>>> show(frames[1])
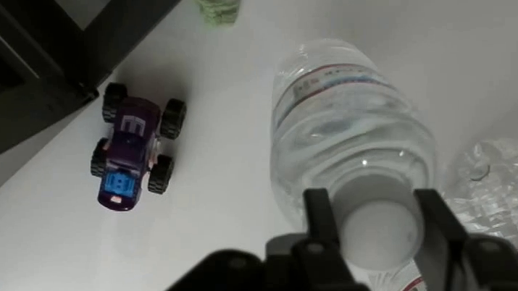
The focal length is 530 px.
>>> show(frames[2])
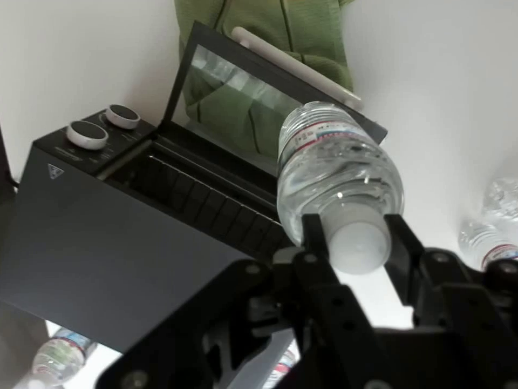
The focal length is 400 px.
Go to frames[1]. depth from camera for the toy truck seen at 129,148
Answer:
around 0.359 m
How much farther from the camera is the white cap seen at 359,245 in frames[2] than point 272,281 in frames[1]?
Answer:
0.033 m
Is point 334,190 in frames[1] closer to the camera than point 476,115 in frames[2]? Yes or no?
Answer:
yes
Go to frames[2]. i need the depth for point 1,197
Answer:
around 1.090 m
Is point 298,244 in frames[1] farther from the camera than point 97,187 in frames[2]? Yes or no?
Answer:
no
